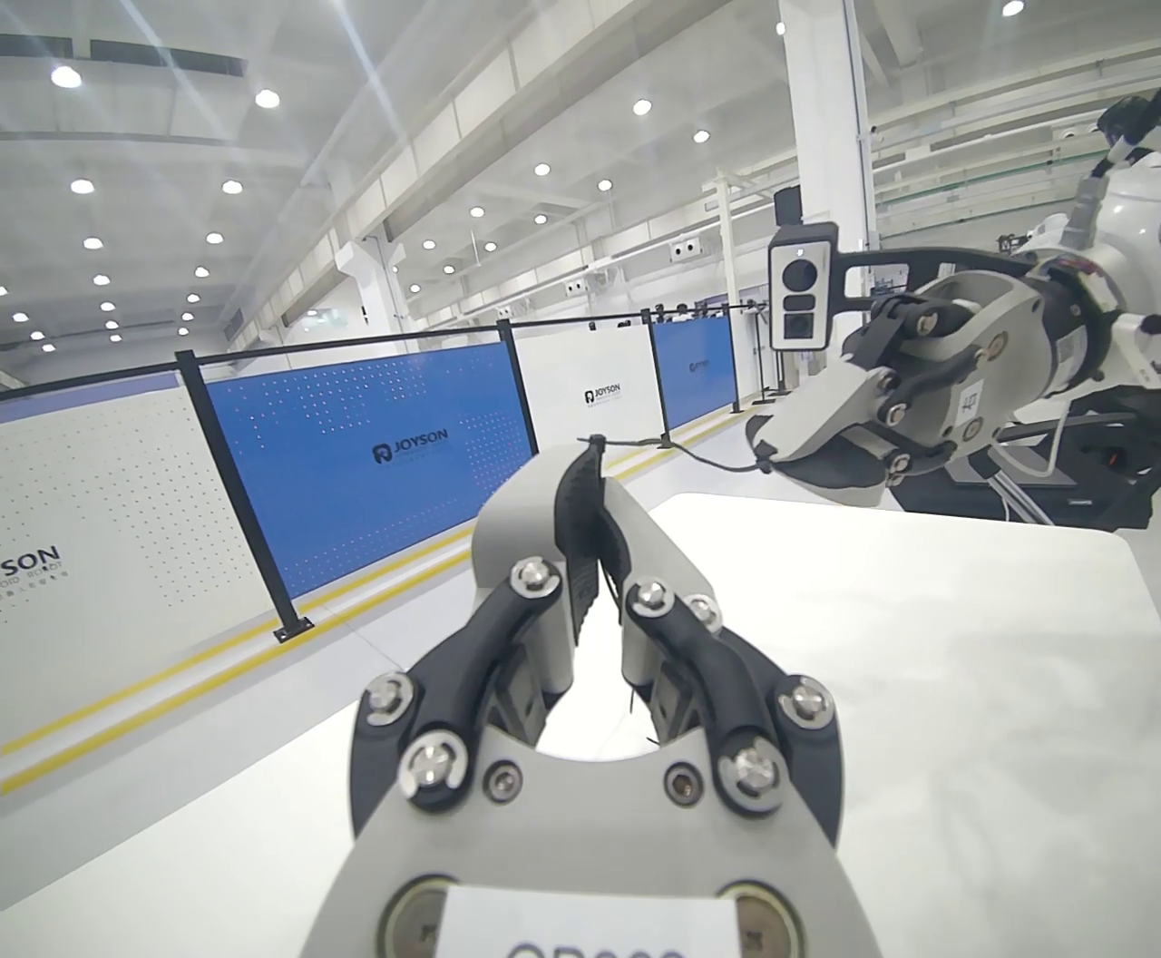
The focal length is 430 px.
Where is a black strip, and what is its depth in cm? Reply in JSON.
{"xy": [187, 364], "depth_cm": 155.0}
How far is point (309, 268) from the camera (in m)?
5.32
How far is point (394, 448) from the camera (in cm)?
215.9
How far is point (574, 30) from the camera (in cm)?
332.0
